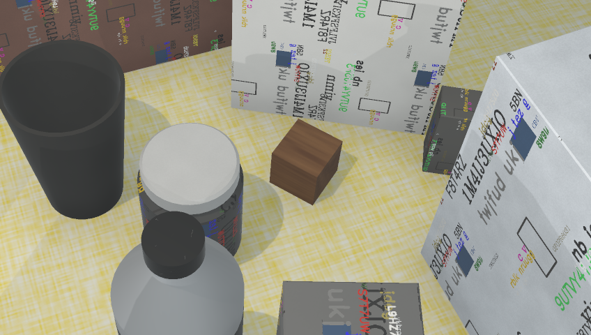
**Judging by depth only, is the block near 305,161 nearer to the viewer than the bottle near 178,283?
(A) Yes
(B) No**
B

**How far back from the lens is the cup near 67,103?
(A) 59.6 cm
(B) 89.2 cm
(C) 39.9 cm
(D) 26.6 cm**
A

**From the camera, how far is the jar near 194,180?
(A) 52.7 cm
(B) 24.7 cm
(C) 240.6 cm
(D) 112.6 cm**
A

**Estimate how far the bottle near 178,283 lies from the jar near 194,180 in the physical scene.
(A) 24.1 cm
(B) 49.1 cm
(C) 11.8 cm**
C

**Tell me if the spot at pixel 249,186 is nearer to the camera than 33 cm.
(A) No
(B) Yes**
A

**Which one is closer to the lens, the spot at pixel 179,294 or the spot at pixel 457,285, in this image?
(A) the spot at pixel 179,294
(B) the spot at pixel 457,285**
A

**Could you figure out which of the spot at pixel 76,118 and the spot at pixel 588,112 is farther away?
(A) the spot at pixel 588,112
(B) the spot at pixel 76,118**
B

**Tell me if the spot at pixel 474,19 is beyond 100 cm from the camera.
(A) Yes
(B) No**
B

